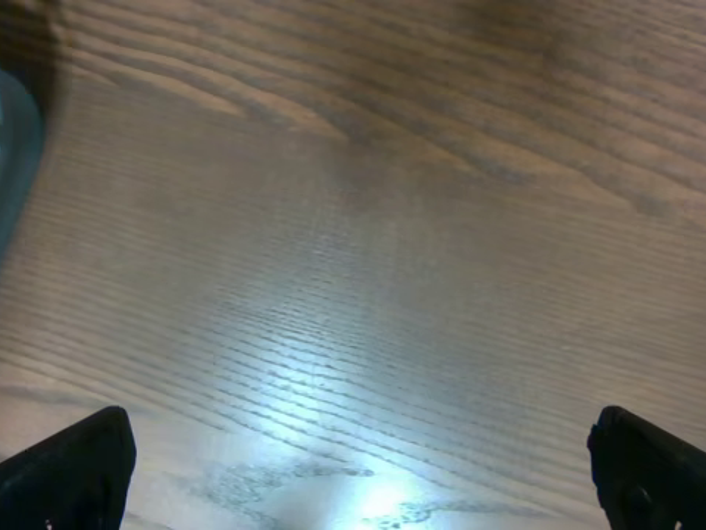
Input: How far is point (702, 373) from me, looking through this camera?
Output: Roughly 26.8 cm
Input: depth from camera for point (175, 318)
Output: Roughly 27.5 cm
Input: How far apart, point to point, are point (58, 181) and point (702, 373)?
Output: Roughly 38.3 cm
Input: quick q: point (208, 74) under 50 cm from the cam? Reply YES or NO.
Output: YES
Input: What is the depth value of point (525, 187)?
Output: Roughly 26.2 cm
Input: Check which of point (115, 446) and point (483, 206) is farther from the camera.
Output: Point (483, 206)
Input: What's the depth to point (58, 181)?
Output: Roughly 27.1 cm
